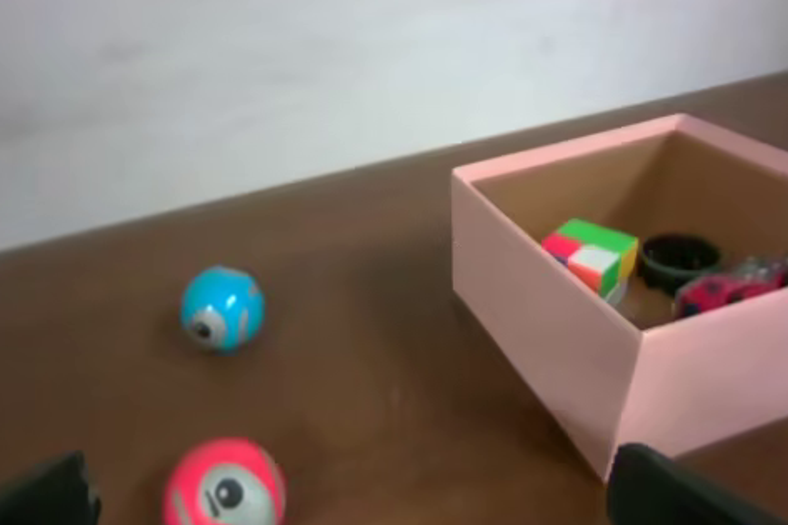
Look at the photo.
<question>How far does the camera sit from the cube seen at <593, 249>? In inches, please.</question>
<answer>14.3 in</answer>
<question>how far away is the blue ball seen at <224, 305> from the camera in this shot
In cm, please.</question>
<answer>37.3 cm</answer>
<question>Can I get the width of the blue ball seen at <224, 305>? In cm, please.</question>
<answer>5.7 cm</answer>
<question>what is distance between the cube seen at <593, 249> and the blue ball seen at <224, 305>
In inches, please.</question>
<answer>10.0 in</answer>
